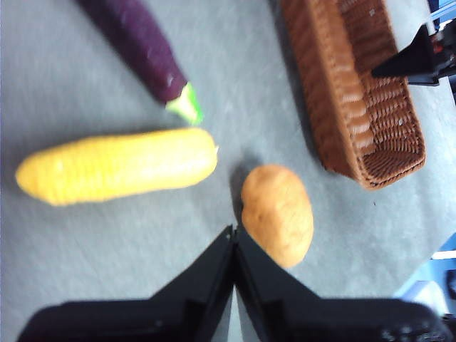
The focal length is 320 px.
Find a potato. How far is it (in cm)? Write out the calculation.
Pixel: (277, 214)
Edge pixels: (241, 216), (313, 216)
Size in the image = 313 - 241 = 72 px
Physical size: about 6.5 cm
Depth = focal length * physical size / size in the image = 320 * 6.5 / 72 = 28.9 cm
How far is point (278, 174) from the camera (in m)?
0.283
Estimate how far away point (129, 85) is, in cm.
26.7
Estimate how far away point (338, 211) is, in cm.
40.6
